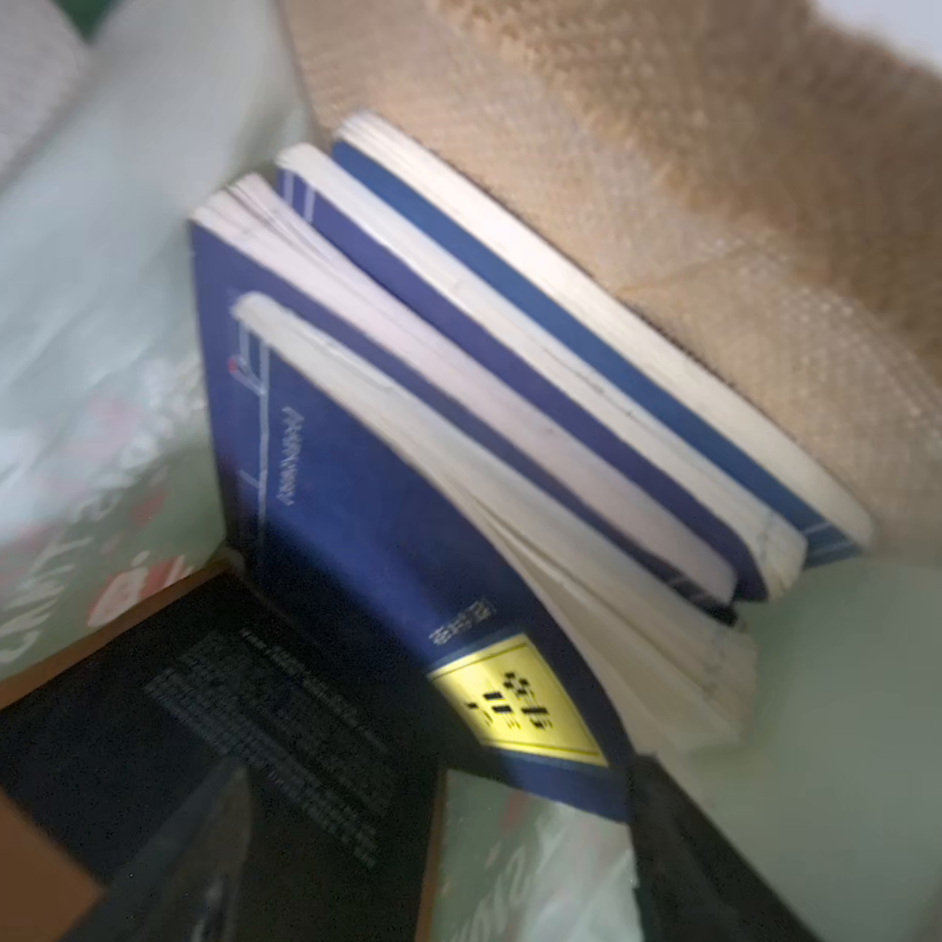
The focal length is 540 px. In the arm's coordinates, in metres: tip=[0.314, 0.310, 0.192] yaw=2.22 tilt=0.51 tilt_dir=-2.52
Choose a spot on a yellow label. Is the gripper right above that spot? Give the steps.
Yellow label: at (501, 685)
Where the gripper would land: (440, 671)
Error right in the image ~ 0.016 m
Error up in the image ~ 0.003 m
Image right, in the arm's axes = (cos(yaw), sin(yaw)) = (cos(2.22), sin(2.22)) = (-0.605, 0.797)
Image up, in the arm's axes = (-sin(yaw), cos(yaw)) = (-0.797, -0.605)
Move = error right * image right + error up * image up = 0.016 * (-0.605, 0.797) + 0.003 * (-0.797, -0.605) = (-0.012, 0.011) m
New position = tip + move = (0.314, 0.310) + (-0.012, 0.011) = (0.302, 0.321) m
Distance to move = sqrt((-0.012)**2 + 0.011**2) = 0.016 m
Lined up (within 0.02 m)? 0.016 < 0.02, so yes
